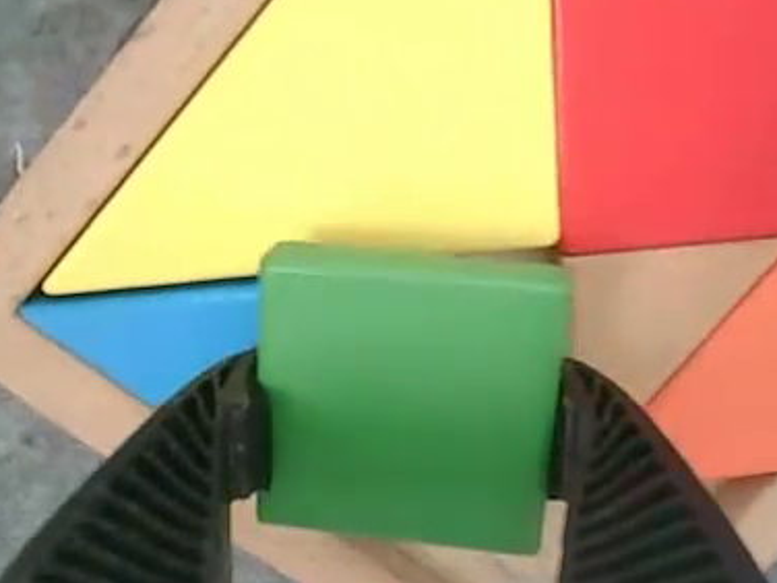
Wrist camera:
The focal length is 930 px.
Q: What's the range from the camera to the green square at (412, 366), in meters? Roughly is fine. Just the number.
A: 0.11
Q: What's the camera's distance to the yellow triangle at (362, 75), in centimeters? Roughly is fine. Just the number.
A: 12
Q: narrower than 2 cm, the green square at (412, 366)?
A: nope
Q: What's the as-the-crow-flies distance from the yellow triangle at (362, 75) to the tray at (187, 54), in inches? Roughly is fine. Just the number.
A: 1
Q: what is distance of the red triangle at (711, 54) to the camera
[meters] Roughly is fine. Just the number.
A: 0.12
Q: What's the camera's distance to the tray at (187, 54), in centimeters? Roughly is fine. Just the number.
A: 12
